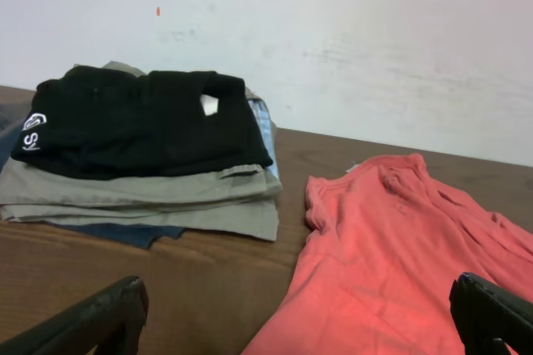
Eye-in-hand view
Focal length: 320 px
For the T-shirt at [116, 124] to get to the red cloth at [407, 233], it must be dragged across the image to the right.
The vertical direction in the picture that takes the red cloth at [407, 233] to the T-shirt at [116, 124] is up.
